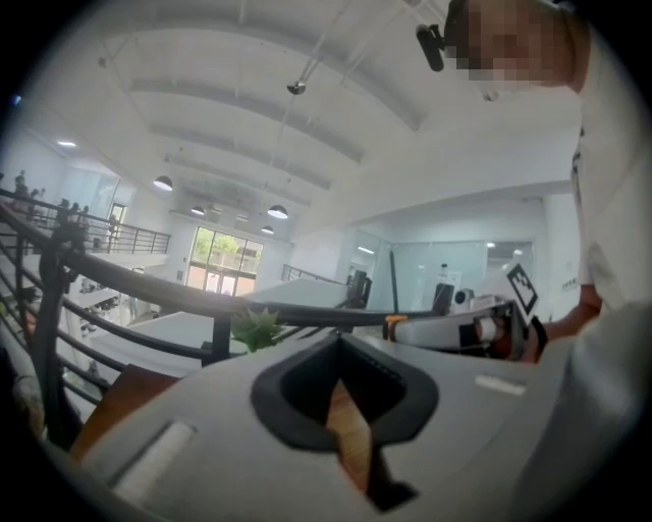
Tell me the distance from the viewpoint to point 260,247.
The camera sees point 260,247 at a depth of 6.235 m.

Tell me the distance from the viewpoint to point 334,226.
The camera sees point 334,226 at a depth of 3.599 m.

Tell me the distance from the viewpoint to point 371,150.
The camera sees point 371,150 at a depth of 2.862 m.

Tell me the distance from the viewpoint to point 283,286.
The camera sees point 283,286 at a depth of 2.042 m.

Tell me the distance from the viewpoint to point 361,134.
The camera sees point 361,134 at a depth of 2.502 m.

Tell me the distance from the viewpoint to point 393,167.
The camera sees point 393,167 at a depth of 2.236 m.

